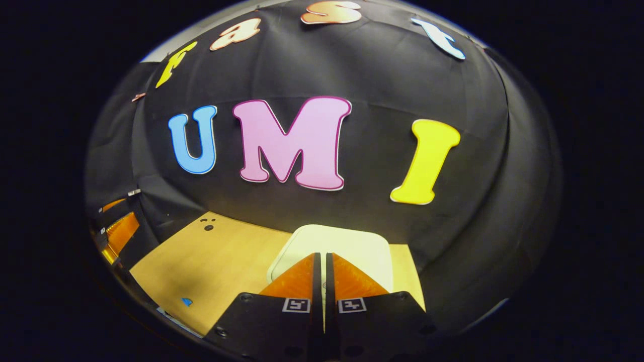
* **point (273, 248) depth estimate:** 60.4 centimeters.
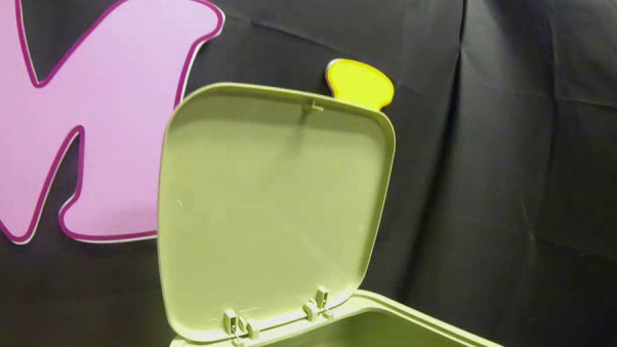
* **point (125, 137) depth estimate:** 28.7 centimeters.
